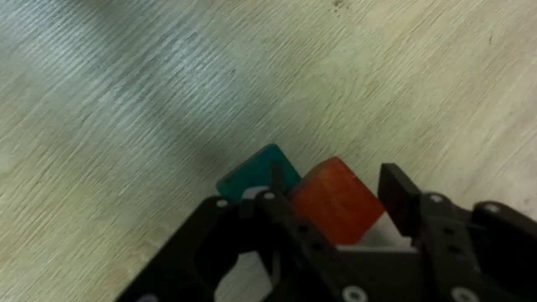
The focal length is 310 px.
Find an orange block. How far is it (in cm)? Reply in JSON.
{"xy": [332, 199], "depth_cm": 15.4}
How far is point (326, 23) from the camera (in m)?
0.274
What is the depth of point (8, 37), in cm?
23.7
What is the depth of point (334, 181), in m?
0.158
